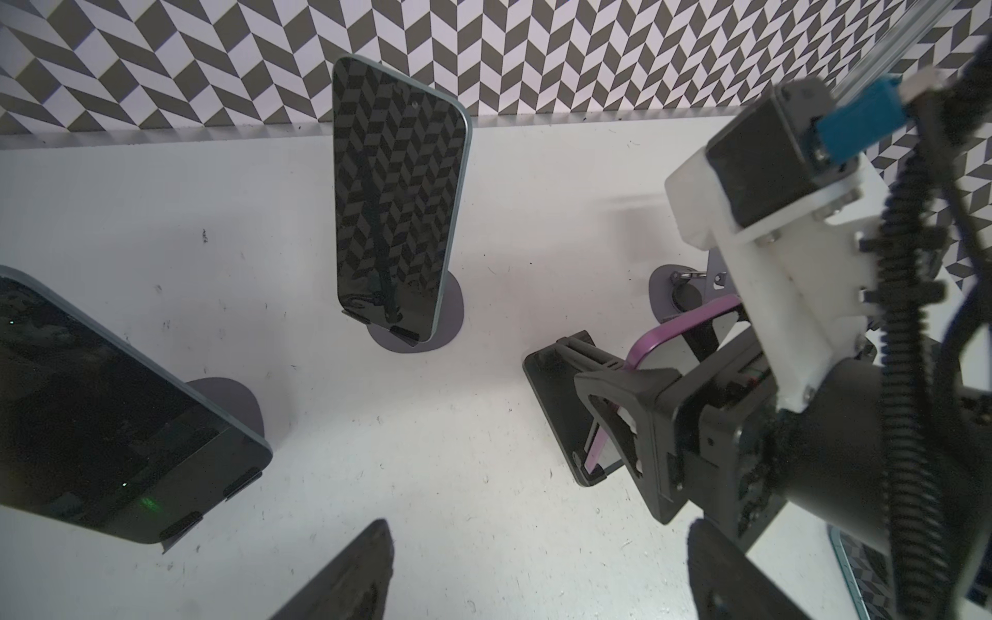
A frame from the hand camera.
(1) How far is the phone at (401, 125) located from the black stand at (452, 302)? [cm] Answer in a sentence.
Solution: The vector from the phone at (401, 125) to the black stand at (452, 302) has a length of 15.8cm.
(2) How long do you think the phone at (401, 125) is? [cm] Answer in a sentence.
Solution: Judging from the image, the phone at (401, 125) is about 15.2cm long.
